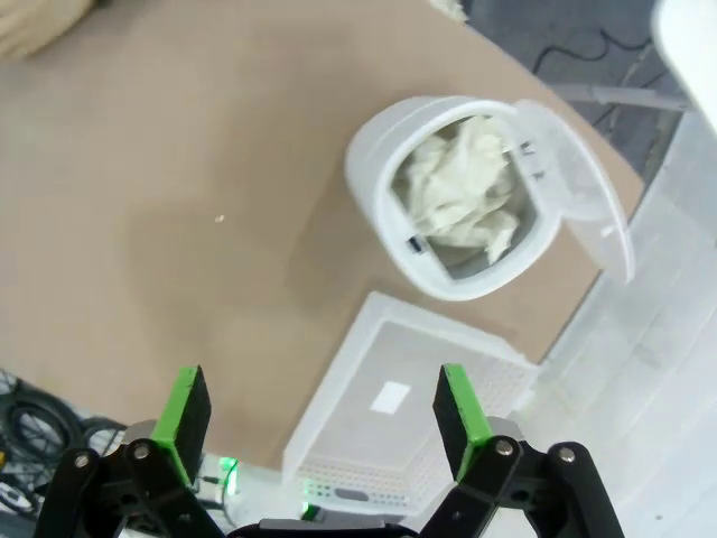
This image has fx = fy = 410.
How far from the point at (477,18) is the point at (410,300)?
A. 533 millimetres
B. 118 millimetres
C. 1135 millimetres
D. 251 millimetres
C. 1135 millimetres
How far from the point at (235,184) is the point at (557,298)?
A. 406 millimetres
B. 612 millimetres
A. 406 millimetres
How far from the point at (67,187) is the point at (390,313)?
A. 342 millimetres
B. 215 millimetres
A. 342 millimetres
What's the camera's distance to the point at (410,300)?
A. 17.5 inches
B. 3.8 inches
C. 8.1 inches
A. 17.5 inches
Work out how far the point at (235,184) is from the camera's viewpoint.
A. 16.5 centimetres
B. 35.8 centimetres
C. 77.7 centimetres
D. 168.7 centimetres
B. 35.8 centimetres
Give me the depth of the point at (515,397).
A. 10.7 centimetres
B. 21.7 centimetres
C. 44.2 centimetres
C. 44.2 centimetres
